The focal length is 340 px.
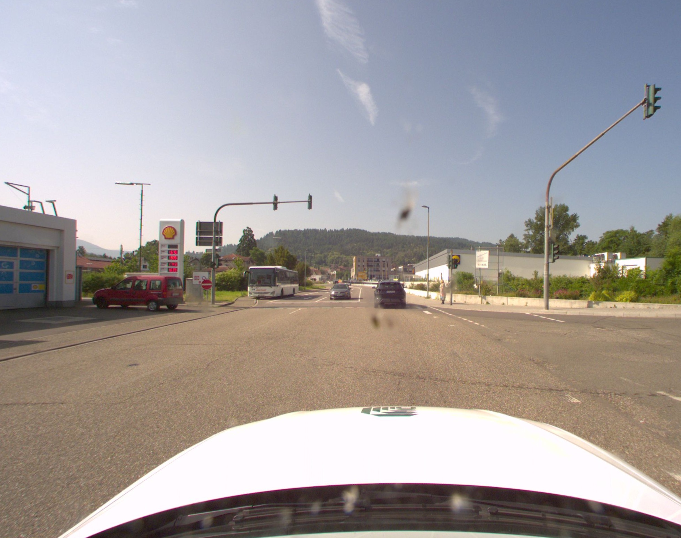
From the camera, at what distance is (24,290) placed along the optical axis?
685 inches

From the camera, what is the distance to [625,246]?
68022mm

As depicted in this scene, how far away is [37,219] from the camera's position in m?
17.3

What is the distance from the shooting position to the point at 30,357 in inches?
312

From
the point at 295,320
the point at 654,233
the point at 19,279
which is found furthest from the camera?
the point at 654,233

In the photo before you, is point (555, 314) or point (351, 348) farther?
point (555, 314)

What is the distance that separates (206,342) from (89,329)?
5.36m

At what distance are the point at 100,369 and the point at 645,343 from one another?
11.2 metres

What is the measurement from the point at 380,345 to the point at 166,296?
14.0 metres

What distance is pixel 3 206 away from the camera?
52.4 ft

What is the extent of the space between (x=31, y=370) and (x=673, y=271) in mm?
35320

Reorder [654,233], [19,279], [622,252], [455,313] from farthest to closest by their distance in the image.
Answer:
[654,233] → [622,252] → [19,279] → [455,313]

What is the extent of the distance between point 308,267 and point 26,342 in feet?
219

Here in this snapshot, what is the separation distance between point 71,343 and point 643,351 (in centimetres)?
1360

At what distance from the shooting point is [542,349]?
6926 mm

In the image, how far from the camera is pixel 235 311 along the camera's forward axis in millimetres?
19016

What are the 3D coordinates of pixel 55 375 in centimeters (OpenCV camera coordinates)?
(-478, 180, 638)

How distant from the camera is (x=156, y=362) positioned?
23.2 ft

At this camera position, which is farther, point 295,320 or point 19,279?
point 19,279

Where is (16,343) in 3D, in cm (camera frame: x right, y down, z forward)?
(-804, 188, 960)

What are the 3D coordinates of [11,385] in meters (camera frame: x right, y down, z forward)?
(-4.91, 1.76, 5.76)

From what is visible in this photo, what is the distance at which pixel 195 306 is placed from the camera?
2115cm
